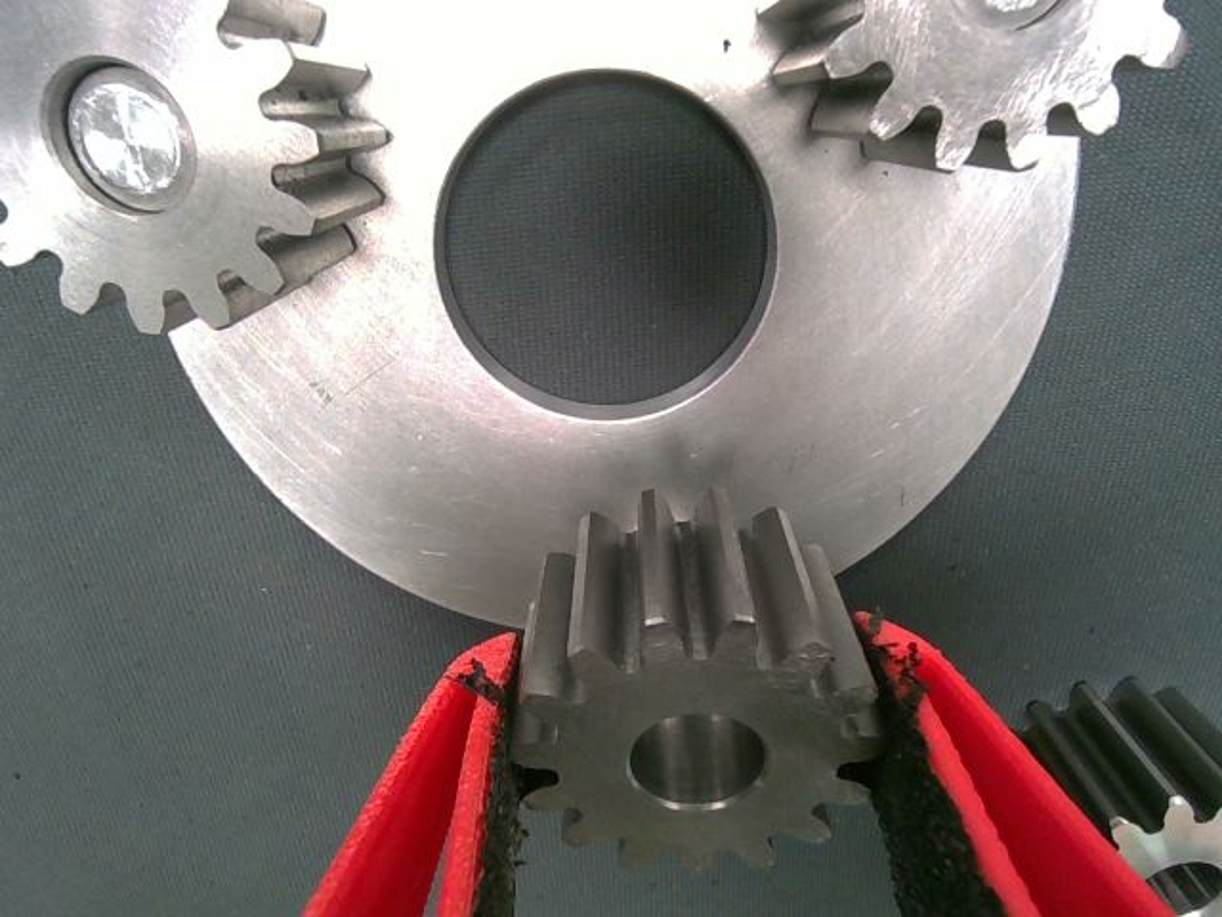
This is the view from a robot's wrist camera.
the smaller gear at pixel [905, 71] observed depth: 7.3 cm.
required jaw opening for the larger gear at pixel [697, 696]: 3.6 cm.
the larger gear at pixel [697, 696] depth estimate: 7.6 cm.
